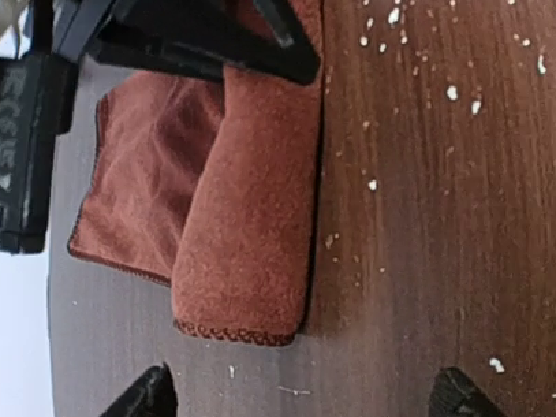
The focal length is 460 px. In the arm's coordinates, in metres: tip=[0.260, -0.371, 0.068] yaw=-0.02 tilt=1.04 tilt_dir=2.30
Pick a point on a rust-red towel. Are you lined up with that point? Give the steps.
Rust-red towel: at (198, 204)
Where the gripper would land if it went straight down: (436, 360)
Error right in the image ≈ -0.068 m
Error up in the image ≈ 0.052 m
Image right, in the arm's axes = (cos(yaw), sin(yaw)) = (cos(-0.02), sin(-0.02)) = (1.000, -0.020)
Image up, in the arm's axes = (-sin(yaw), cos(yaw)) = (0.020, 1.000)
Move = error right × image right + error up × image up = -0.068 × (1.000, -0.020) + 0.052 × (0.020, 1.000) = (-0.067, 0.053) m
Target = tip + move = (0.260, -0.371) + (-0.067, 0.053) = (0.193, -0.318) m
Length of the move = √((-0.067)² + 0.053²) = 0.085 m
Lined up (within 0.02 m)? 0.085 ≥ 0.02, so no
